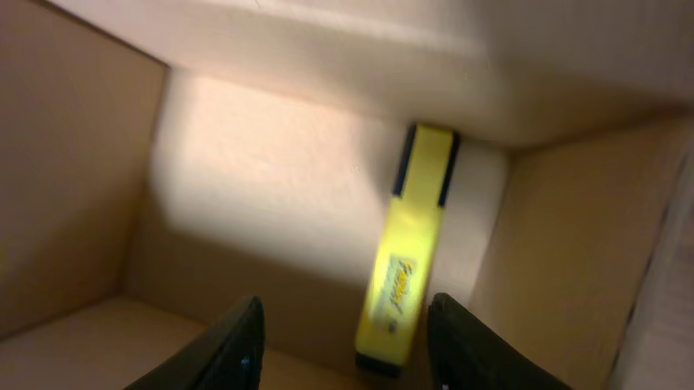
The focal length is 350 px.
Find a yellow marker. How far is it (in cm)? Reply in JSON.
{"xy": [415, 210], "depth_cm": 15.5}
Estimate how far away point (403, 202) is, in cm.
15.5
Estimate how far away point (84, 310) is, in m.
0.174
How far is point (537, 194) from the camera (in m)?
0.129
